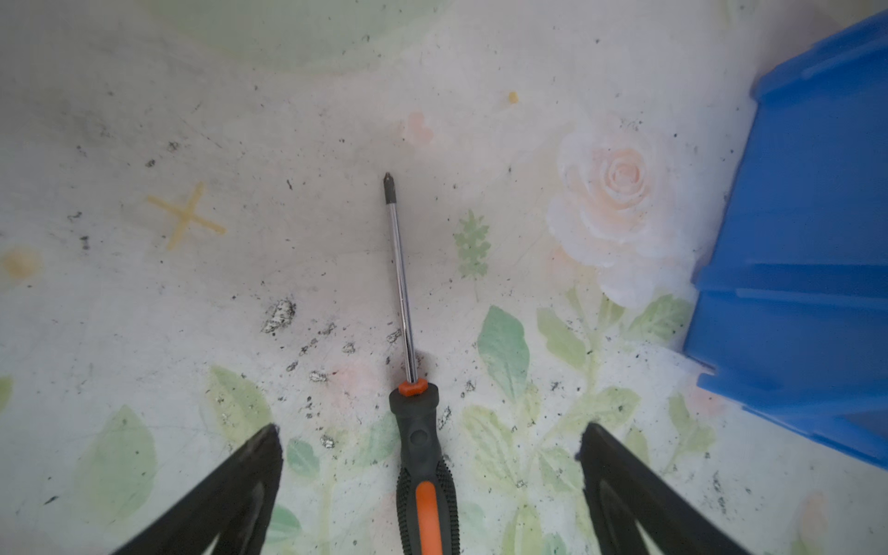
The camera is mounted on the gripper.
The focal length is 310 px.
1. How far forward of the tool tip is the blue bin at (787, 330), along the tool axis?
6.7 centimetres ahead.
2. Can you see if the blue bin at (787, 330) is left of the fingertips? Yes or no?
No
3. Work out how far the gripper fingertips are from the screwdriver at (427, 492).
Close to 6.9 centimetres.
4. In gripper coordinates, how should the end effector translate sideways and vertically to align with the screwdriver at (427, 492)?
The gripper should go 0.3 centimetres left and 6.4 centimetres down.
